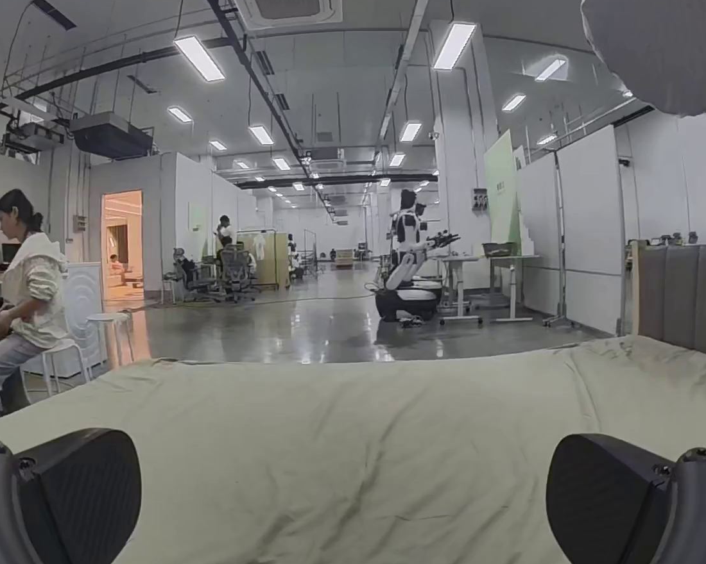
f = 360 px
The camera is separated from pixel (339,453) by 0.62 m.
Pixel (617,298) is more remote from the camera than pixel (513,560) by 2.18 m.
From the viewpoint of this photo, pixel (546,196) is 3.55 m away.
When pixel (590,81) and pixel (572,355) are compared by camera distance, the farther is pixel (590,81).
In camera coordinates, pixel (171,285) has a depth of 6.48 m.
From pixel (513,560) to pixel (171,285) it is 7.17 m.
